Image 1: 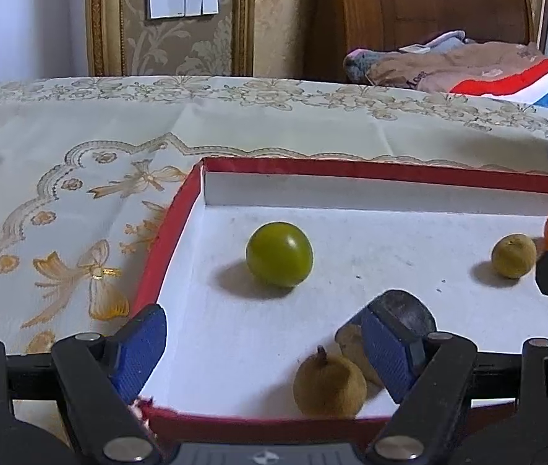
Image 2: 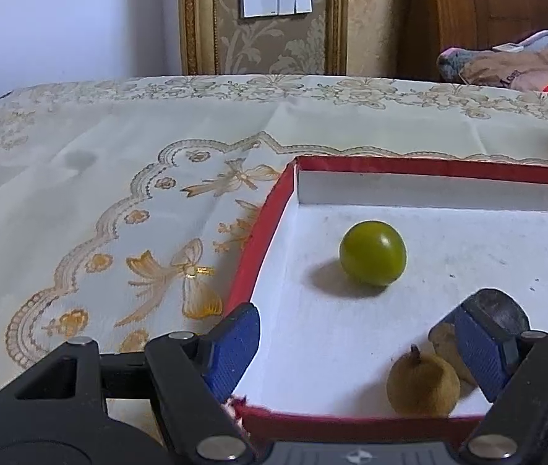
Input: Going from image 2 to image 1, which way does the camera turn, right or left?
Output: right
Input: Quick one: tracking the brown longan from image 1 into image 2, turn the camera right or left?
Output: right
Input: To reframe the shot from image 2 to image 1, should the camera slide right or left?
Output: right
